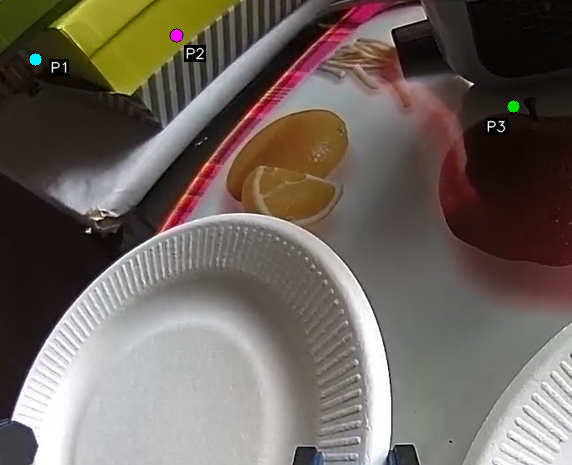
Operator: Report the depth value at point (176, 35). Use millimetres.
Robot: 375
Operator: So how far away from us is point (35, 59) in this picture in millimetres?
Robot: 587
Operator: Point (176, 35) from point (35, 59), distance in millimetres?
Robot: 330
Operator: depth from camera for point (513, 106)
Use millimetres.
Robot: 210
